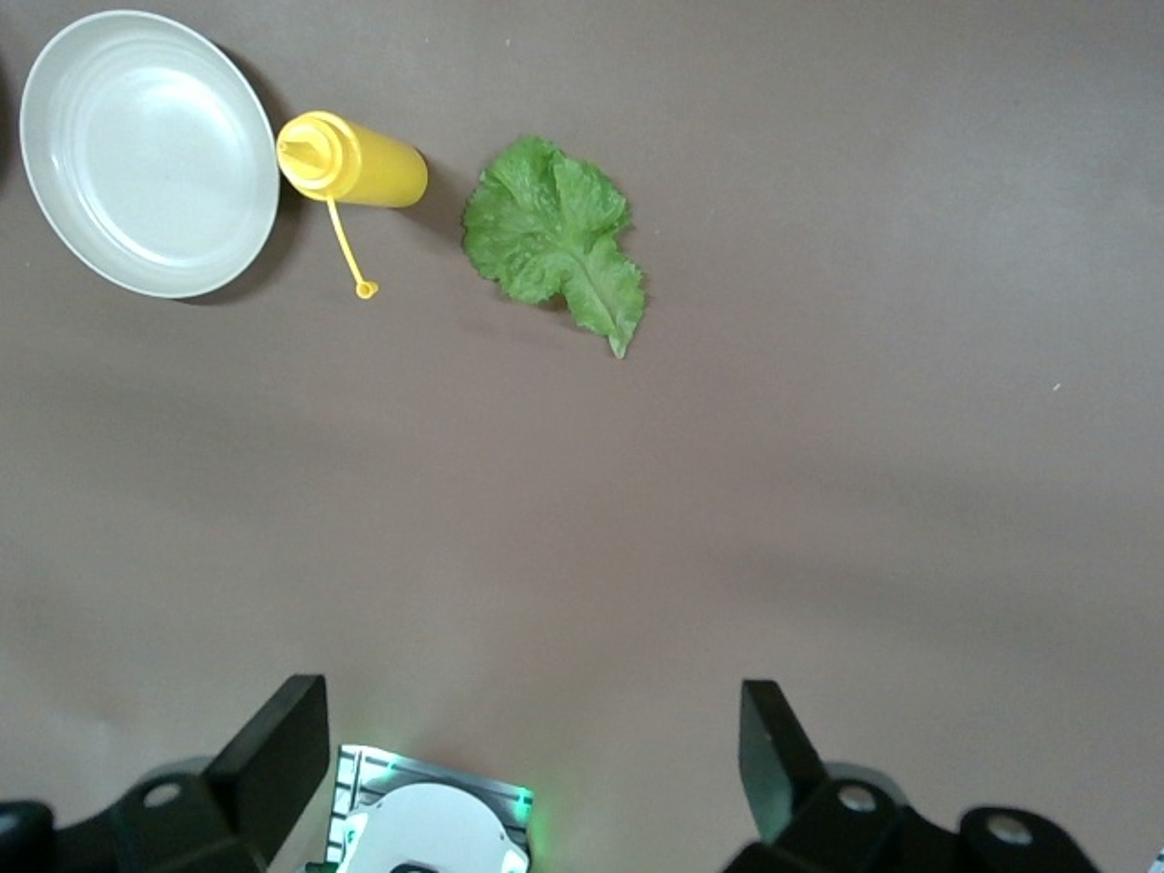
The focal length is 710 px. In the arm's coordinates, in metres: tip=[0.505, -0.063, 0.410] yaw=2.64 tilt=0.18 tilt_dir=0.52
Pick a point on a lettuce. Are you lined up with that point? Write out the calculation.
Lettuce: at (551, 235)
Where the gripper would land: (614, 378)
Error right in the image ≈ -0.045 m
Error up in the image ≈ 0.110 m
Image right, in the arm's axes = (cos(yaw), sin(yaw)) = (cos(2.64), sin(2.64)) = (-0.877, 0.481)
Image up, in the arm's axes = (-sin(yaw), cos(yaw)) = (-0.481, -0.877)
Move = error right × image right + error up × image up = -0.045 × (-0.877, 0.481) + 0.110 × (-0.481, -0.877) = (-0.013, -0.118) m
Goal = tip + move = (0.505, -0.063) + (-0.013, -0.118) = (0.492, -0.181) m
Length of the move = √((-0.013)² + (-0.118)²) = 0.119 m
Lined up (within 0.02 m)? 0.119 ≥ 0.02, so no
